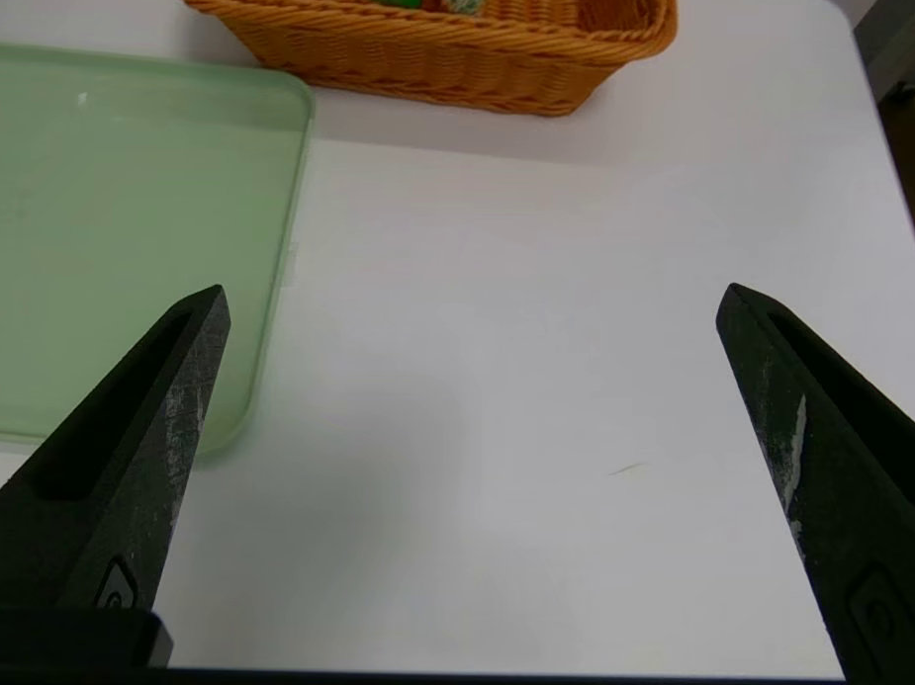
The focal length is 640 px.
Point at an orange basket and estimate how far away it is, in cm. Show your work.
Location: (522, 58)
Opposite edges: (245, 44), (667, 44)
Apparent size = 667 − 245 = 422 px
Actual size ≈ 25.3 cm
Distance = focal length × actual size ÷ apparent size = 640 × 25.3 ÷ 422 = 38.4 cm
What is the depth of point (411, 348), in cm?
36.4
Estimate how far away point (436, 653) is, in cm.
29.7
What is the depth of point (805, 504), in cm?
9.1
